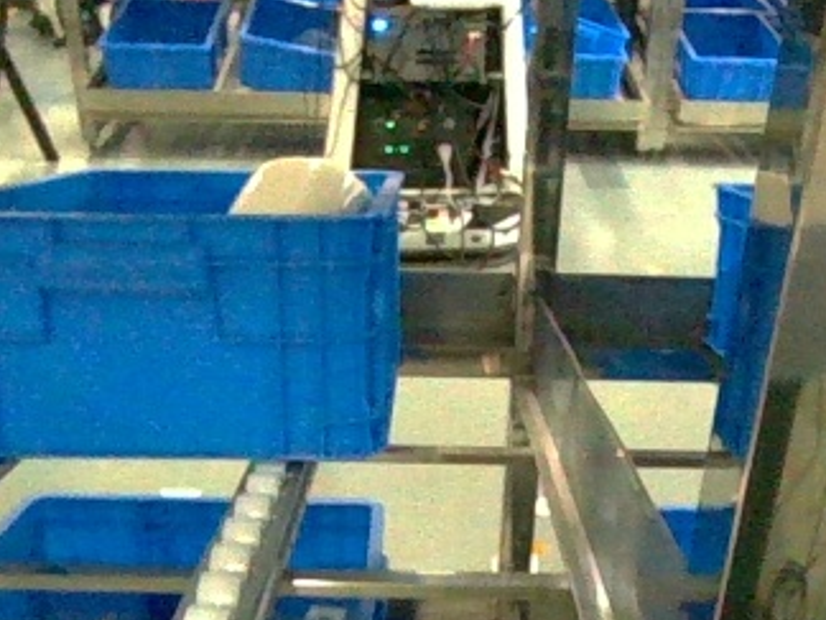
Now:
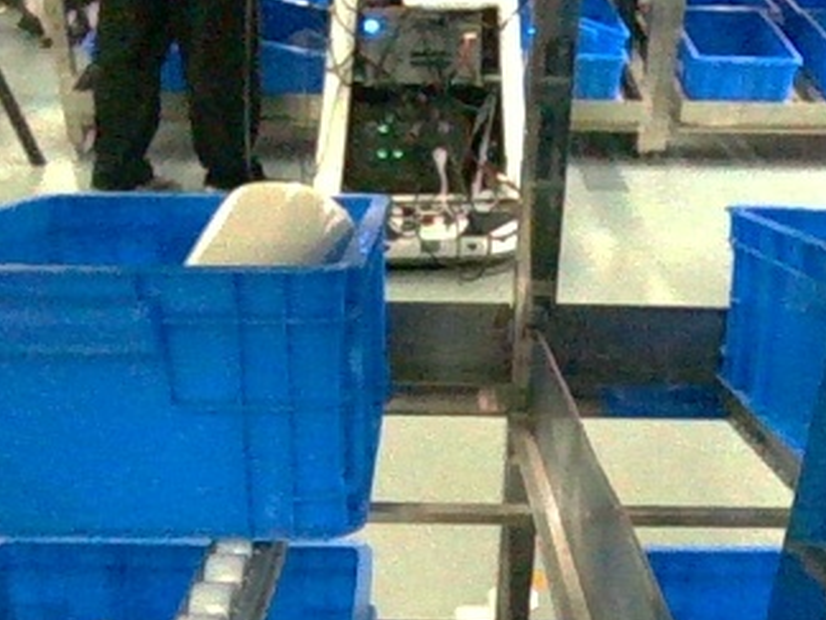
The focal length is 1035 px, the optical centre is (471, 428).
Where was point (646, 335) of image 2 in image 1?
[639, 303]
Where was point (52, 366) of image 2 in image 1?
[114, 303]
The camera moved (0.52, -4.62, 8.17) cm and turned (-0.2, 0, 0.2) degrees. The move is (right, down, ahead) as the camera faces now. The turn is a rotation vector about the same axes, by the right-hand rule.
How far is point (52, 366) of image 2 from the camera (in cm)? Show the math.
Same point in image 1: (114, 303)
Lens distortion: small
Corrected for the turn = (114, 303) rotated by (0.2, 0, -0.2) degrees = (113, 301)
Disparity in y = 301 - 366 = -65 px
Pixels from centre = 301 - 428 = -127 px
Depth = (focal length × move down - pixels from centre × move ahead) / disparity = (1035 × (-4.62) - (-127) × 8.17) / (-65) = (-4781.7 - (-1037.59)) / (-65) = -3744.11 / (-65) = 57.6 cm
